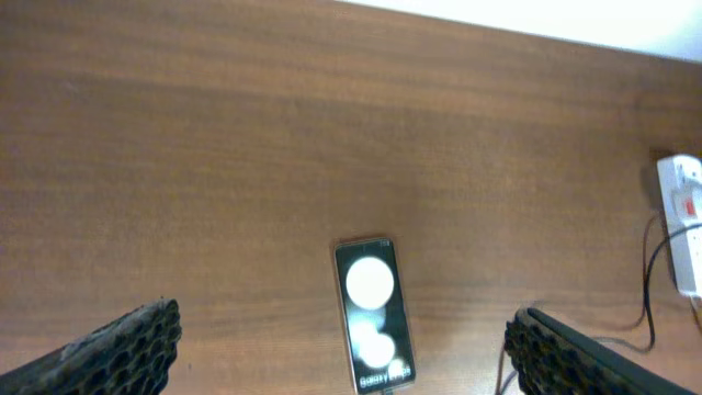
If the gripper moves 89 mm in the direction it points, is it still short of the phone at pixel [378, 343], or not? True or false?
True.
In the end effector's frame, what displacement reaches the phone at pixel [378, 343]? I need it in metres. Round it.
0.03 m right, 0.25 m down, 0.22 m forward.
